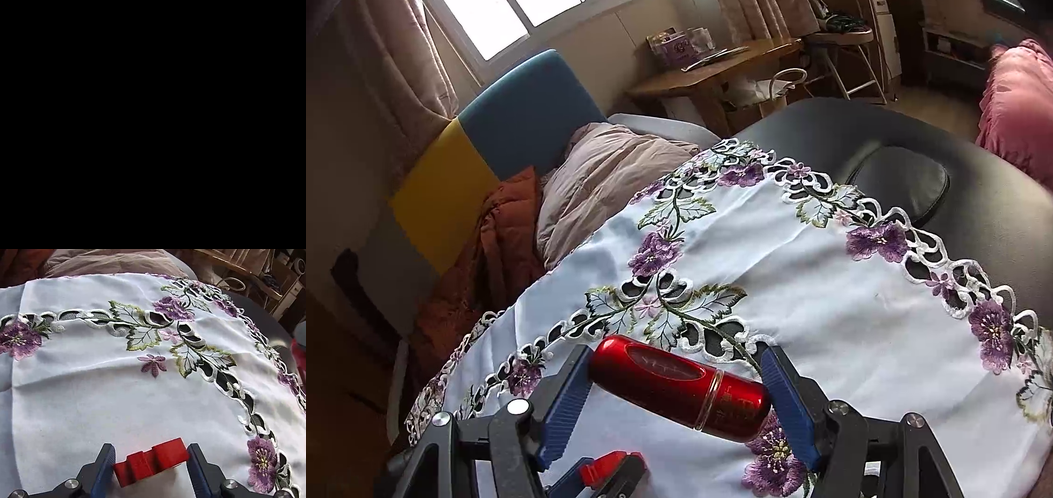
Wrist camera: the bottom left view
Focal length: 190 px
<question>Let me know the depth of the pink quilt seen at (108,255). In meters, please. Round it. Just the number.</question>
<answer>0.37</answer>
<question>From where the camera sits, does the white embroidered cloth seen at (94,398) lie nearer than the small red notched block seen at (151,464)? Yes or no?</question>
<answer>No.</answer>
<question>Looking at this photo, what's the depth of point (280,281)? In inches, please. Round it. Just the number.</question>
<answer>53</answer>
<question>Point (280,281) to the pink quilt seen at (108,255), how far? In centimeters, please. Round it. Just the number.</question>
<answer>178</answer>
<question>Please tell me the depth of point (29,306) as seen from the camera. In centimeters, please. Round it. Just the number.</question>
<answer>18</answer>
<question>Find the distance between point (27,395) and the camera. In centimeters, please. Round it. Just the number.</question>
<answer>12</answer>
